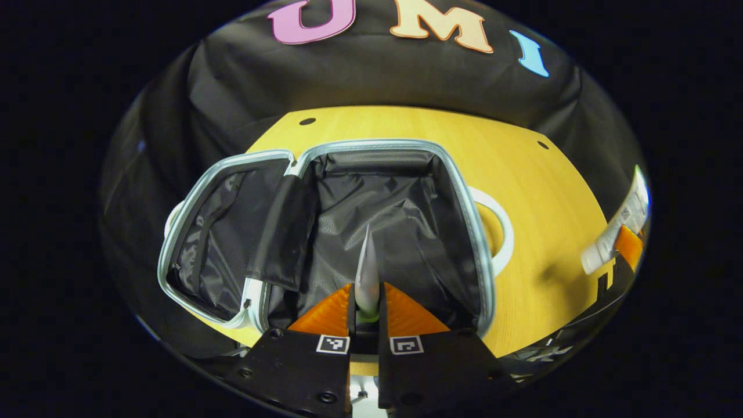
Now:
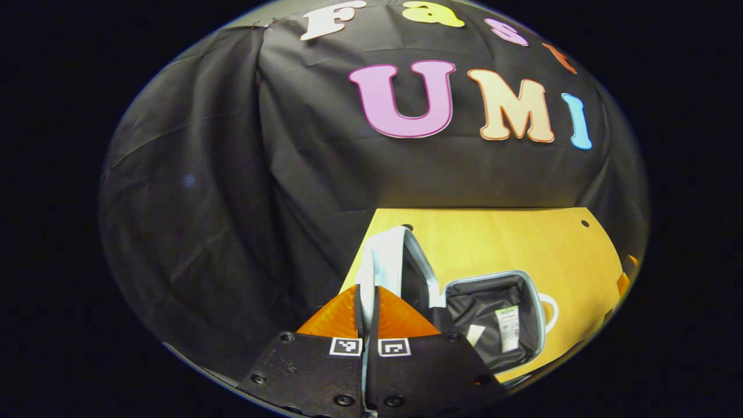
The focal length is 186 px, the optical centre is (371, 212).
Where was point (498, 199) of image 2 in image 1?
[424, 97]
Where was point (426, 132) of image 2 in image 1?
[329, 34]
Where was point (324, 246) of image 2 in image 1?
hidden
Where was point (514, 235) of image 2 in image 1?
[441, 131]
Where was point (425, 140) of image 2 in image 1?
[331, 42]
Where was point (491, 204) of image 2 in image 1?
[415, 103]
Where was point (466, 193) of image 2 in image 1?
[380, 88]
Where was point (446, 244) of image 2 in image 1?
[345, 134]
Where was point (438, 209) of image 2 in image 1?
[350, 109]
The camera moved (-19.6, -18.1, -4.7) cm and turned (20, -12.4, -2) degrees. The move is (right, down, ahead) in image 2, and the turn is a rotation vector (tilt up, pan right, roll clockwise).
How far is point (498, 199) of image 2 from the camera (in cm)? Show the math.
In image 1: (424, 97)
Lens distortion: too large to triangulate
Depth by eye ~ 60.5 cm
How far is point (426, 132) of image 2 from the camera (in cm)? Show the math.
In image 1: (329, 34)
Lens distortion: too large to triangulate
Depth by eye ~ 51.6 cm
